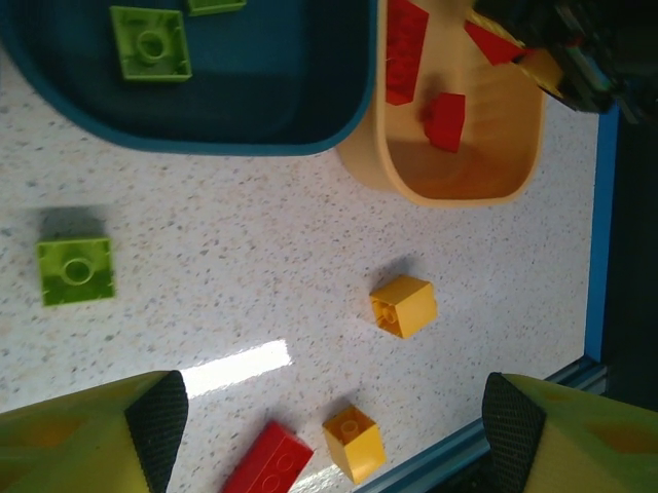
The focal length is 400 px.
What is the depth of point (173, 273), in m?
0.238
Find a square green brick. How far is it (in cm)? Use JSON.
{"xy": [76, 272], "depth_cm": 19.5}
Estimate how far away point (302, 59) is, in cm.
25.6
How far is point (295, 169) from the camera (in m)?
0.272
